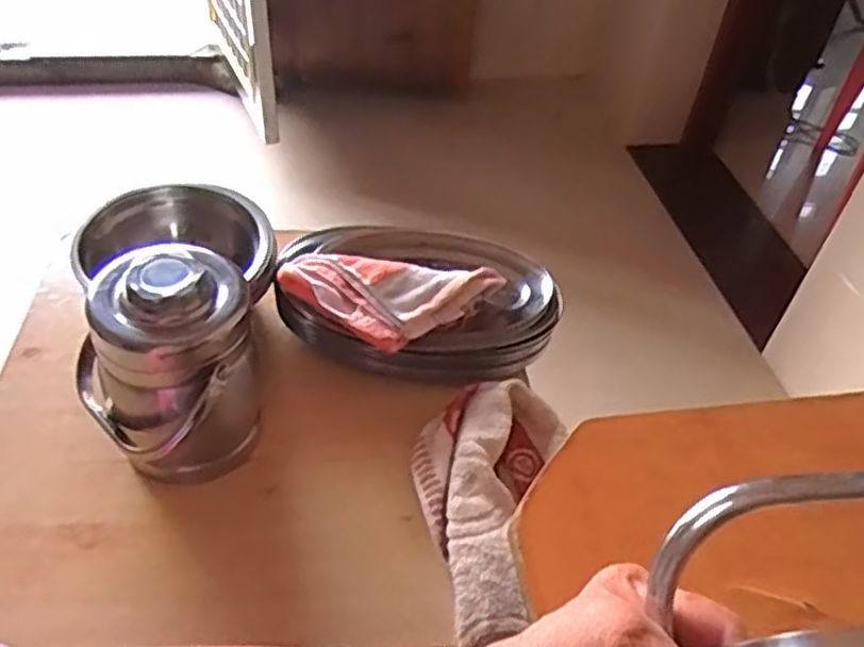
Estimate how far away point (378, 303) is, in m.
0.797
